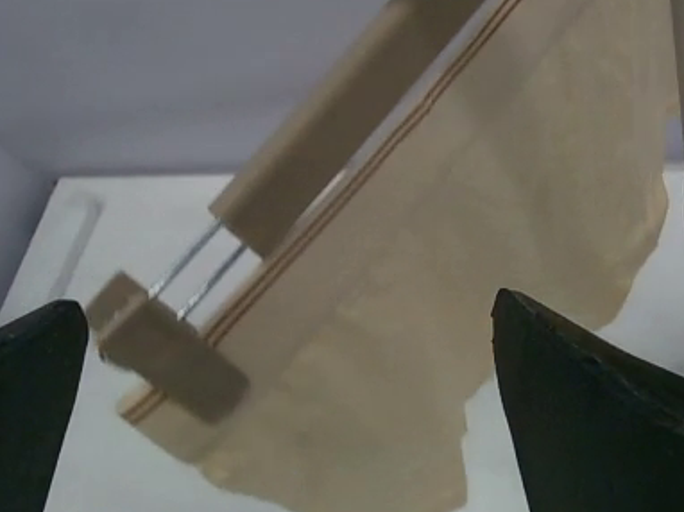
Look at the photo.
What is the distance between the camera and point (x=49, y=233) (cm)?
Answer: 79.7cm
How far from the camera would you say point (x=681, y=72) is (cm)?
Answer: 22.3cm
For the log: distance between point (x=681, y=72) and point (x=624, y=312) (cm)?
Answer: 34.2cm
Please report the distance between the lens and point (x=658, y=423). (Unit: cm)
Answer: 8.4cm
